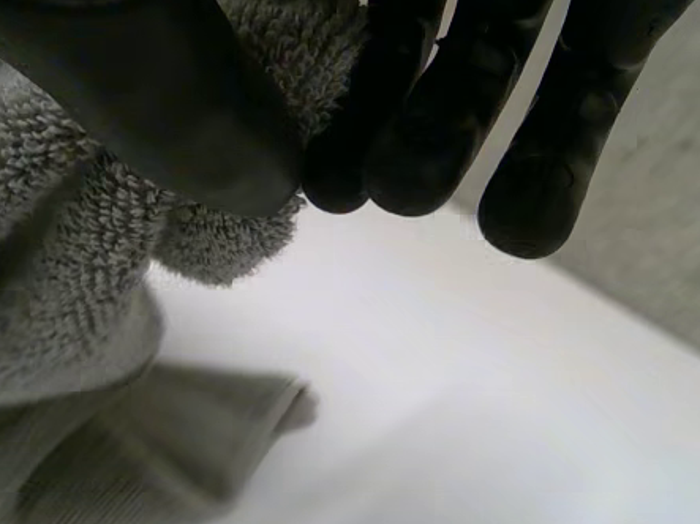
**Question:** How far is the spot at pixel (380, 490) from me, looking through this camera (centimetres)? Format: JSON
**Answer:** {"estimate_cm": 37.3}

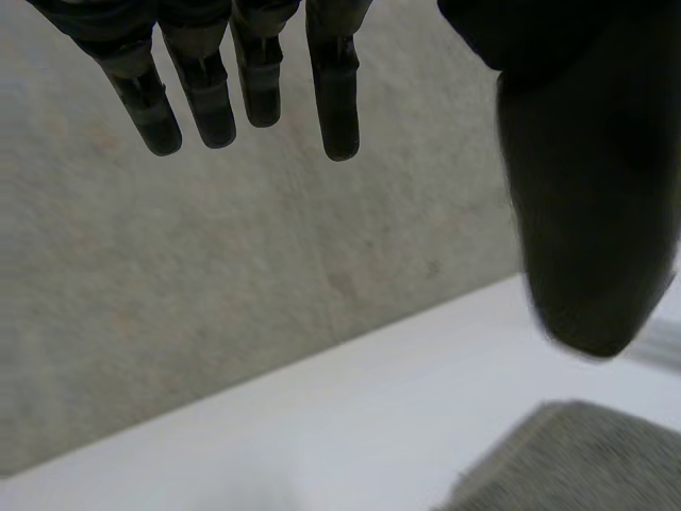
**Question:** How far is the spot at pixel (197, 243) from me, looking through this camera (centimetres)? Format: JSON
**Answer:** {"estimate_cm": 63.0}

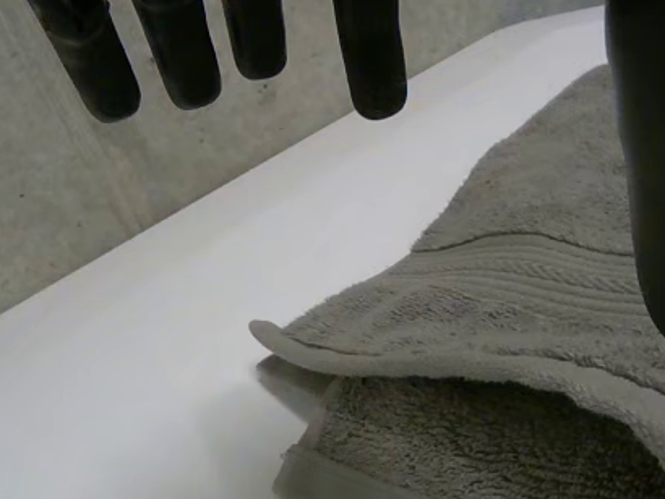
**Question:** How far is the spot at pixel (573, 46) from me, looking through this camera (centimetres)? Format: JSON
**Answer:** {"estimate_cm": 75.7}

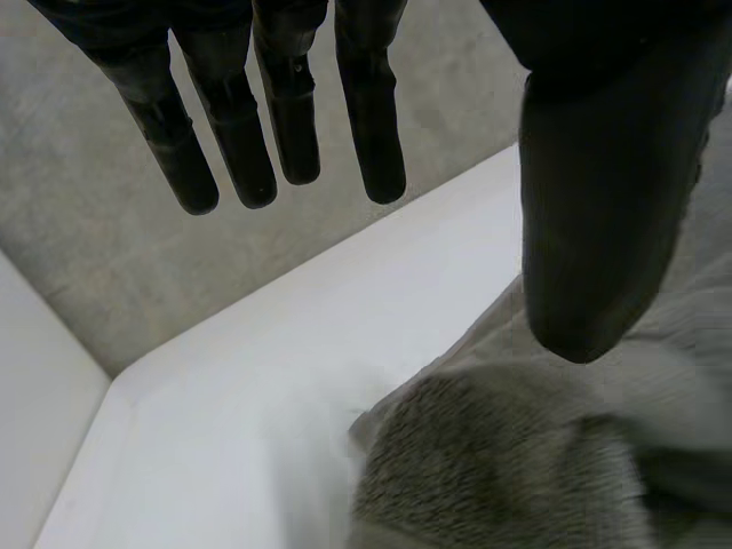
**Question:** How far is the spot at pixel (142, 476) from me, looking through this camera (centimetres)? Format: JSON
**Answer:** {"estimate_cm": 38.8}

